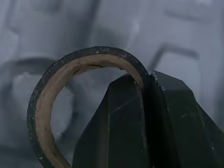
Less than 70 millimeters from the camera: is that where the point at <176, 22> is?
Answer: Nope.
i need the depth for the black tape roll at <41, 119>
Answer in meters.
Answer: Roughly 0.083 meters from the viewpoint.
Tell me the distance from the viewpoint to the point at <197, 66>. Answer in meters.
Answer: It's roughly 0.136 meters from the lens.
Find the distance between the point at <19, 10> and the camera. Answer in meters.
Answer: The camera is 0.124 meters from the point at <19, 10>.
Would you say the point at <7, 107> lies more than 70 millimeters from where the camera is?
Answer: Yep.
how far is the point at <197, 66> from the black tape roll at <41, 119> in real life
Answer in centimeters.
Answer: About 8.2 centimeters apart.
